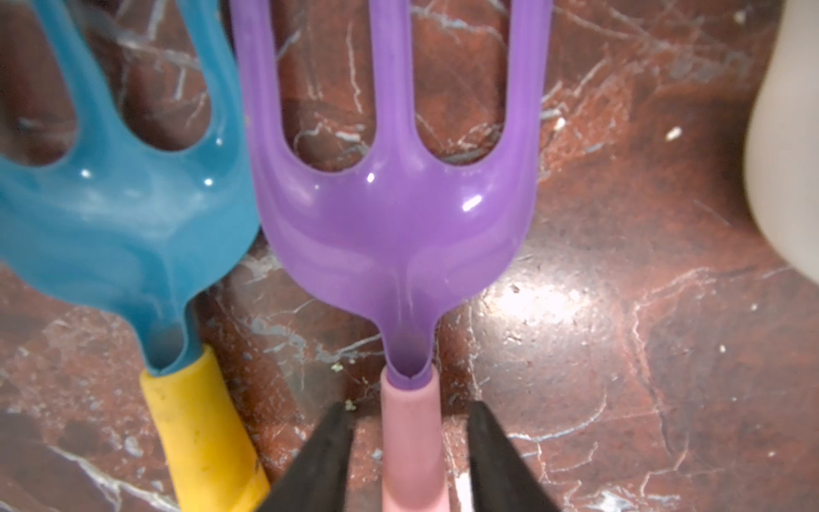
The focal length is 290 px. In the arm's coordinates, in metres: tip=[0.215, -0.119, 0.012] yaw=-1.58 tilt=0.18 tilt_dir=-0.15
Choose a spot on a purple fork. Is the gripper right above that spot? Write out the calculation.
Purple fork: pixel (389, 231)
Going straight down, the gripper lands at: (408, 416)
Gap right in the image ≈ -0.005 m
Gap up in the image ≈ 0.060 m
Image right, in the arm's axes = (cos(yaw), sin(yaw)) = (cos(-1.58), sin(-1.58)) = (-0.009, -1.000)
Image up, in the arm's axes = (-sin(yaw), cos(yaw)) = (1.000, -0.009)
Move = gap right × image right + gap up × image up = -0.005 × (-0.009, -1.000) + 0.060 × (1.000, -0.009) = (0.060, 0.004) m
New position = tip + move = (0.215, -0.119) + (0.060, 0.004) = (0.275, -0.115) m
Length of the move = √(0.060² + 0.004²) = 0.060 m
Lined up (within 0.02 m)? 0.060 ≥ 0.02, so no
